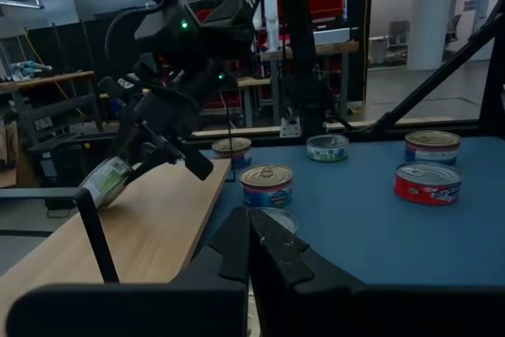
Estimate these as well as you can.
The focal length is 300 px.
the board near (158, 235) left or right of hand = Left.
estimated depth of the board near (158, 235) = 34.9 cm.
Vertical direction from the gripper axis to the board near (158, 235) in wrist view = Down.
